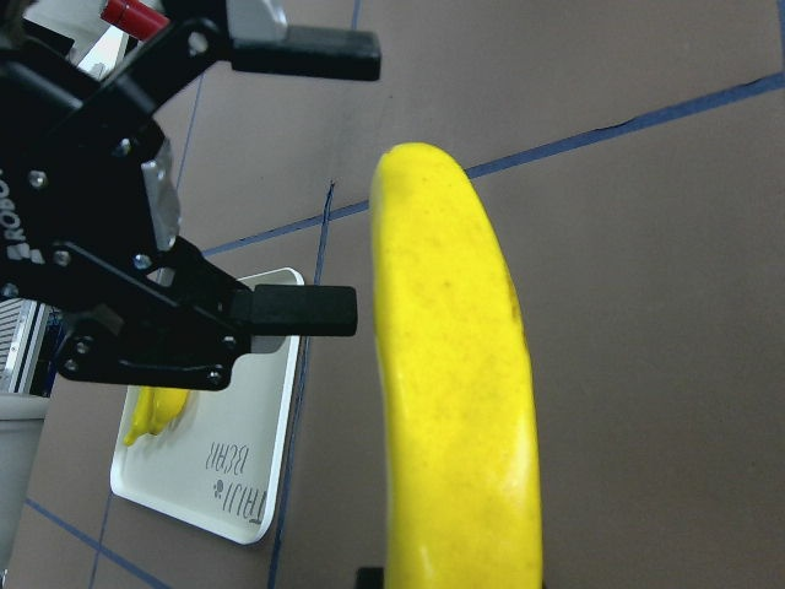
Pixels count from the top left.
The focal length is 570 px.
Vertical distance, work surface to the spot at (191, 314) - 24.6 cm.
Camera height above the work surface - 32.3 cm.
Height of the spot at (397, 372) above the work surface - 24.0 cm.
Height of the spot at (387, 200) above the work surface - 23.2 cm.
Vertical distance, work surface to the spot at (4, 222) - 29.8 cm.
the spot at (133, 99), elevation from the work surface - 28.7 cm.
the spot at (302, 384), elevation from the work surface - 0.0 cm.
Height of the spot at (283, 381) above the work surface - 0.0 cm.
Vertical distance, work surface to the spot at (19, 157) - 30.1 cm.
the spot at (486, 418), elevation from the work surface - 22.7 cm.
